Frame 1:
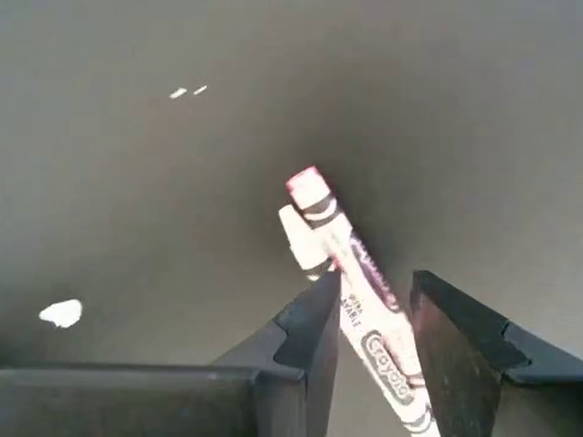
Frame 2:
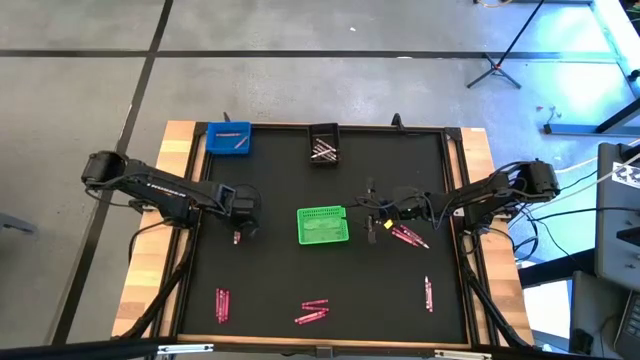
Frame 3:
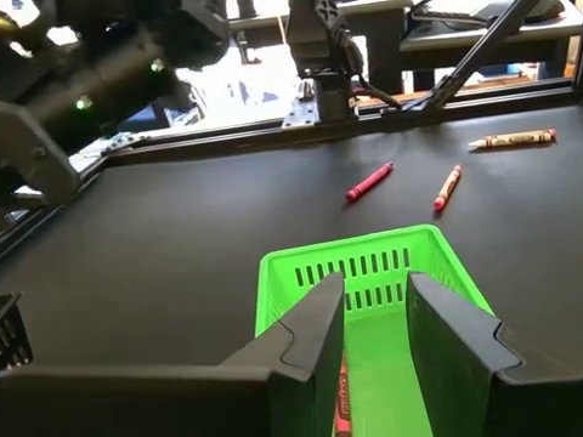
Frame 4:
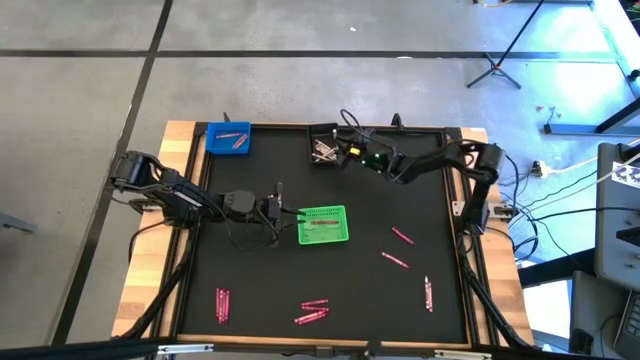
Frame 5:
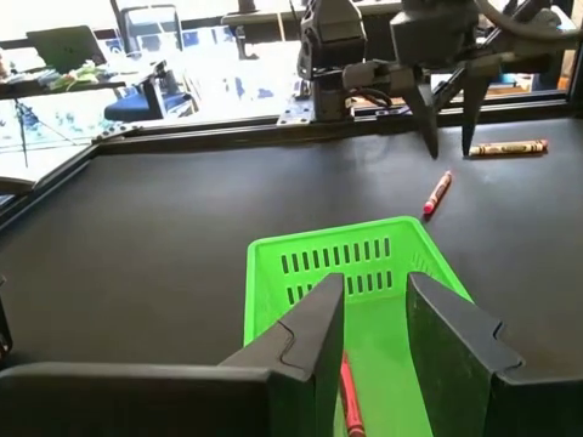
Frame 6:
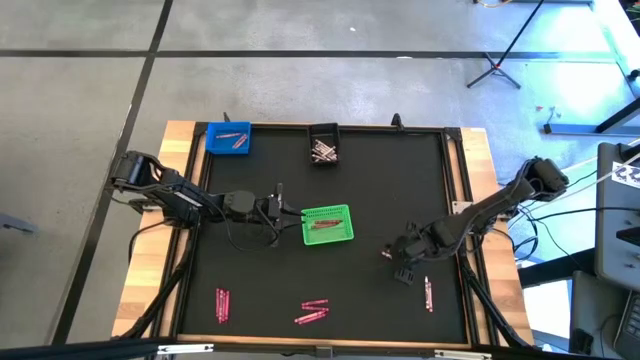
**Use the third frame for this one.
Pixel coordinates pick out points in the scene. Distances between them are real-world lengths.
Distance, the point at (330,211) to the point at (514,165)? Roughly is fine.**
About 210 mm apart.

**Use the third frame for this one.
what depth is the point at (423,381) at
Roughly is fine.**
Maybe 85 mm.

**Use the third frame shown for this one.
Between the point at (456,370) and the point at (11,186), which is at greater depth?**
The point at (11,186), I'd say.

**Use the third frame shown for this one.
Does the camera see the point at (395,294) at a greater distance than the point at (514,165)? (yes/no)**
no

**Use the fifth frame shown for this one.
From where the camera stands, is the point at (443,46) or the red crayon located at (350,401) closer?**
The red crayon located at (350,401) is closer to the camera.

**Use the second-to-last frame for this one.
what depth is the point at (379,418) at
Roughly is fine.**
About 205 mm from the camera.

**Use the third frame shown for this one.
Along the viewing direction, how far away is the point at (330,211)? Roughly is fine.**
Around 400 mm.

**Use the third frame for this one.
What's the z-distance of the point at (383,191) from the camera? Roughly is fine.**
The camera is 417 mm from the point at (383,191).

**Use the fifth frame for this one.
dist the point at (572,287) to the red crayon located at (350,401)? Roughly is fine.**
My estimate is 185 mm.

